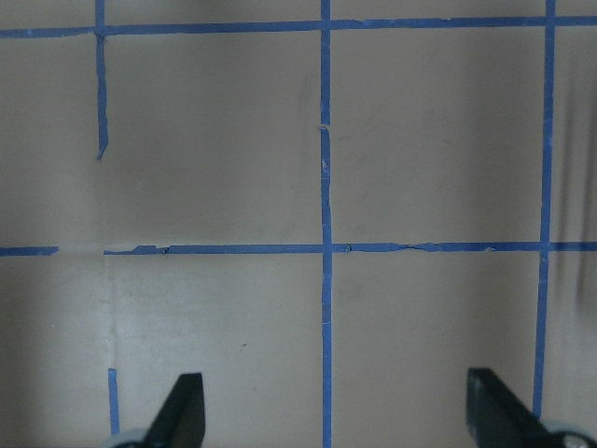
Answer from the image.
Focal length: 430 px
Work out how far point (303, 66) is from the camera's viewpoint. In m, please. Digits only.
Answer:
0.466
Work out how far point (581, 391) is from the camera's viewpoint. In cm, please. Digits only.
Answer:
48.9
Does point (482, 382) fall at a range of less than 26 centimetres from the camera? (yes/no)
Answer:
Yes.
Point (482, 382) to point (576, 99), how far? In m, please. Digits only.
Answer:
0.445
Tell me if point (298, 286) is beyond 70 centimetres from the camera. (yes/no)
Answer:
No.
